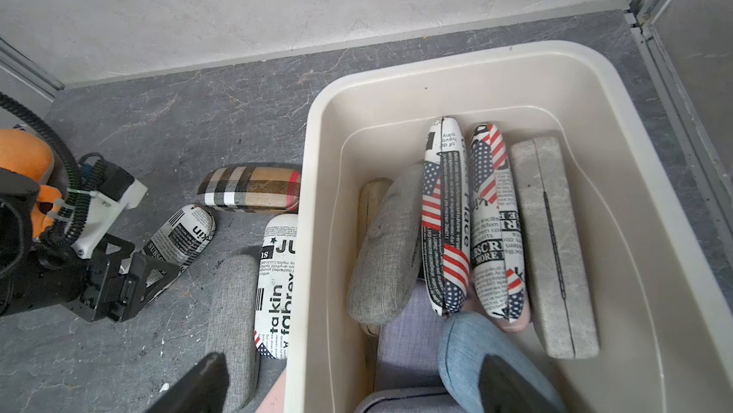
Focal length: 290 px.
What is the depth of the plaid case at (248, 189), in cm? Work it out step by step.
Actual span: about 6.1 cm
Opposite edges: (247, 211), (250, 167)
Span in pixels = sqrt((250 - 247)^2 + (211 - 167)^2) = 44 px
Depth = focal length * actual span / span in pixels = 290 * 6.1 / 44 = 40.2 cm
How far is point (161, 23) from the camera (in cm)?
54.5
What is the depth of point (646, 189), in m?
0.172
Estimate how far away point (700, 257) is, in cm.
15.3
